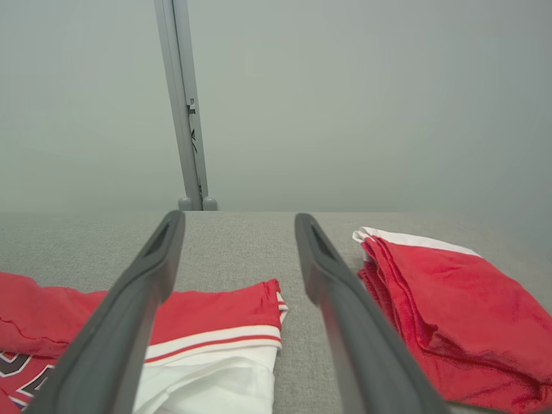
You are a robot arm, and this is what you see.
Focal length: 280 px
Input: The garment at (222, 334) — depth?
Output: 22.9 cm.
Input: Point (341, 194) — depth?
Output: 74.2 cm.
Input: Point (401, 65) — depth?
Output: 59.9 cm.
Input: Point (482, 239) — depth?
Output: 41.1 cm.
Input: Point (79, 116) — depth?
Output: 66.1 cm.
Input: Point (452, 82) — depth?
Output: 61.1 cm.
